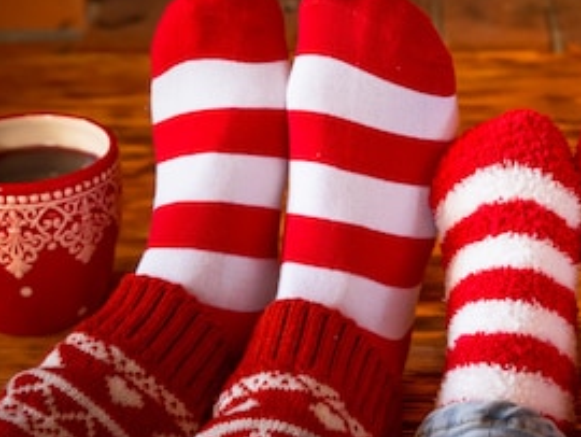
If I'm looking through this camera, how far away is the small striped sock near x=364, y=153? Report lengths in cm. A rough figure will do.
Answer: 109
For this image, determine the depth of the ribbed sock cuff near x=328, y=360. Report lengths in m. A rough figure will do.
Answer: 1.00
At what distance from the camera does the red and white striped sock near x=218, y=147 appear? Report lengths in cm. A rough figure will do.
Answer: 111
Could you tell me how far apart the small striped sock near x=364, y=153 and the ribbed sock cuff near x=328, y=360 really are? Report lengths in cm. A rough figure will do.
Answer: 13
